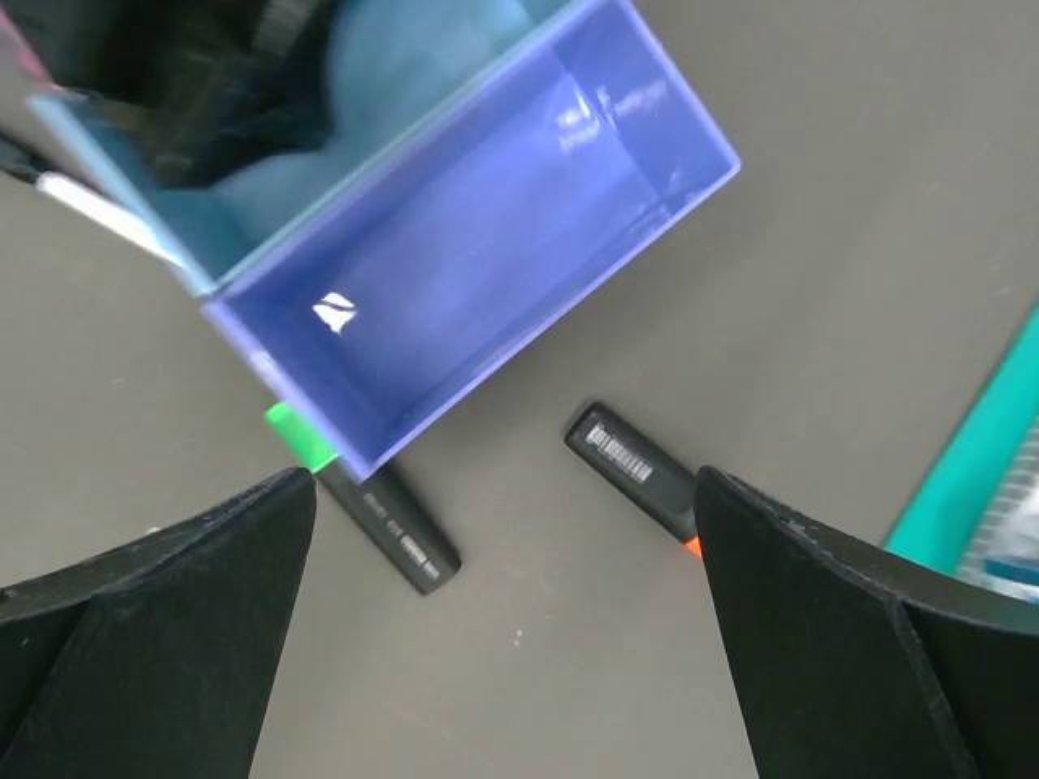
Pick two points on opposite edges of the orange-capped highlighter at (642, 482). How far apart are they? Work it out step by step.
Actual span ≈ 2.6 cm
Endpoints: (629, 498), (666, 454)
Apparent span = √((666 − 629)² + (498 − 454)²) = 57 px
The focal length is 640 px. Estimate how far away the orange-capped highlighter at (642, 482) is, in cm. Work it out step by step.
Distance = focal length × actual span / apparent span = 640 × 2.6 / 57 = 29.2 cm
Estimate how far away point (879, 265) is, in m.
0.301
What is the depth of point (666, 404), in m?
0.296
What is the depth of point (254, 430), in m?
0.278
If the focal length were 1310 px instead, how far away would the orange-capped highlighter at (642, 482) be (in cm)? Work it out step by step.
Distance = focal length × actual span / apparent span = 1310 × 2.6 / 57 = 59.8 cm
